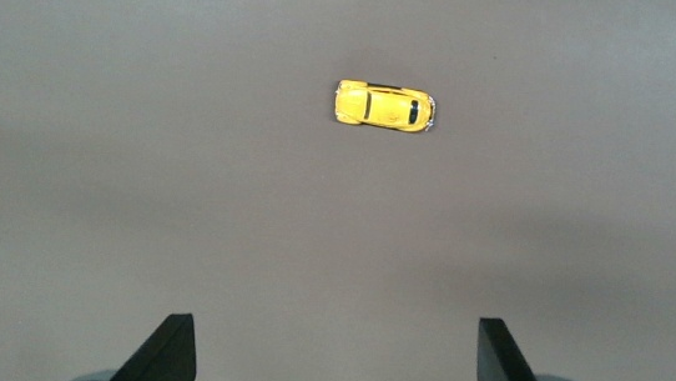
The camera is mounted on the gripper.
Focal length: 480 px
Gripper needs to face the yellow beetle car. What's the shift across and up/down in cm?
3.3 to the right and 6.6 up
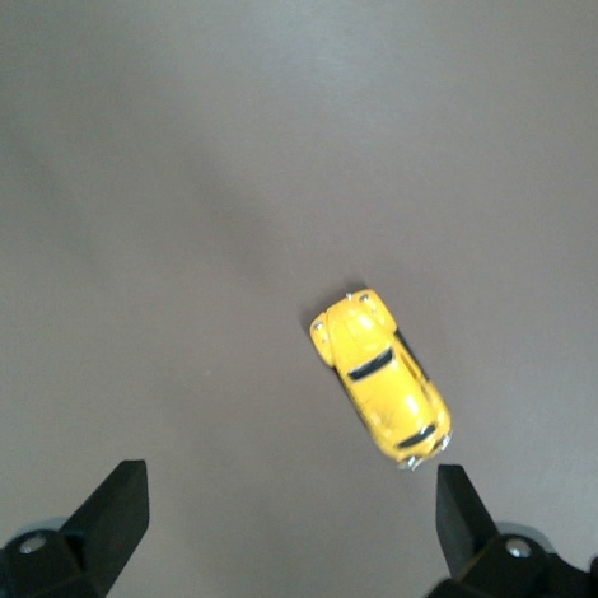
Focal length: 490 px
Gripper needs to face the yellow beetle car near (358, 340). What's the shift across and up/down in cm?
2.8 to the right and 2.2 up
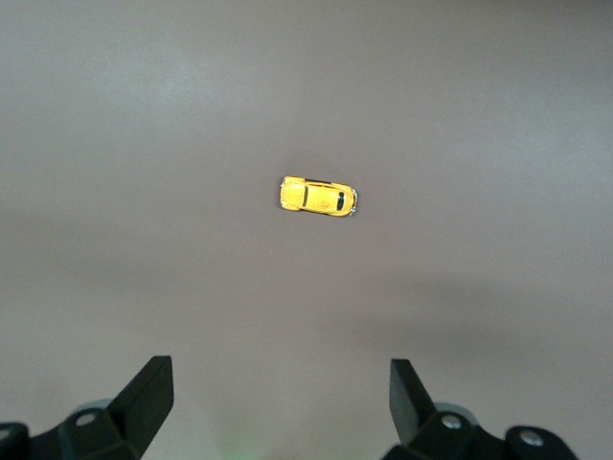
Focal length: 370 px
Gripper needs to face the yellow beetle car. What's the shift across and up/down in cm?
4.5 to the right and 6.4 up
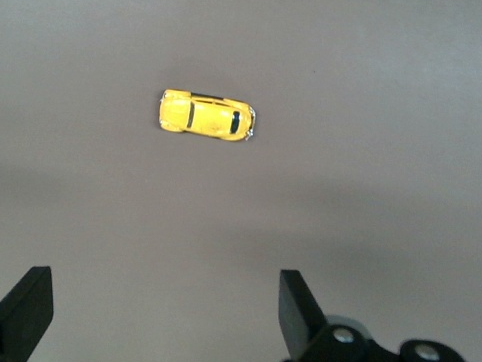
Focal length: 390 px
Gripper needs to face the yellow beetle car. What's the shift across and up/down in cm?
2.9 to the right and 5.2 up
